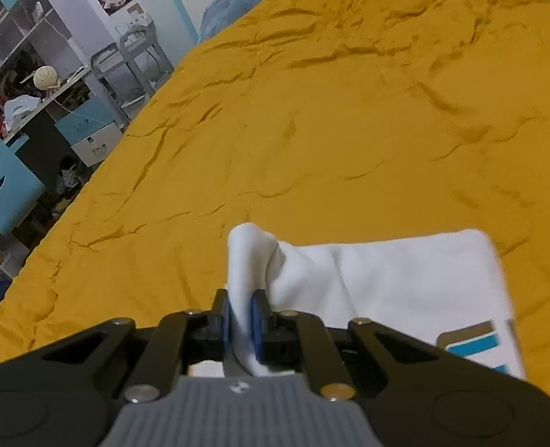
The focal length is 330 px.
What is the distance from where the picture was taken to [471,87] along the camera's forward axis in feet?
1.502

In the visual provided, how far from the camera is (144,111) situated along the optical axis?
0.837m

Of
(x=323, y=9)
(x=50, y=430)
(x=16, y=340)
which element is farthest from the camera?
(x=323, y=9)

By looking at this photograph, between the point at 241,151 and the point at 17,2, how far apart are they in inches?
71.48

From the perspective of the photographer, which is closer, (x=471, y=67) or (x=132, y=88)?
(x=471, y=67)

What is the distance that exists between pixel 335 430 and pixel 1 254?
2.288 m

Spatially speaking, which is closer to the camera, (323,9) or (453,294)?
(453,294)

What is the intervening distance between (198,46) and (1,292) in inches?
72.37

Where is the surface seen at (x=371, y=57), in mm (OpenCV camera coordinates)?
(233, -383, 684)

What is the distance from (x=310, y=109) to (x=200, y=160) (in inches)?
9.16

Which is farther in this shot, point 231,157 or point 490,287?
point 231,157

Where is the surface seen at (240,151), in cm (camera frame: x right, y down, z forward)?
(-6.2, -13.1, 58.9)

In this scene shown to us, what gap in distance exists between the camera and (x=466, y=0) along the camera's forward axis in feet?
2.209

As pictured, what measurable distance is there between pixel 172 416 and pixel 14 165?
5.838ft

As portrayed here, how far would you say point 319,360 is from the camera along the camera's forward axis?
2.82 inches

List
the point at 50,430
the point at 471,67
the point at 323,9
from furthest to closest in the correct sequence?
the point at 323,9, the point at 471,67, the point at 50,430

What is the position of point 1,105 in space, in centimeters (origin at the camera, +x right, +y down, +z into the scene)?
(-192.0, -84.4, 164.8)

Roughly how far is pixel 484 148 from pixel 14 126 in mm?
2178

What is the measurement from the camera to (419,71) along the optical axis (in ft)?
1.817

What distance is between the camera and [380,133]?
47.6 cm

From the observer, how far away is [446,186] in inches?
14.15

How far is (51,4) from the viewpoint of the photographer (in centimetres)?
117.0

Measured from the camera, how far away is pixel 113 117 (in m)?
1.522
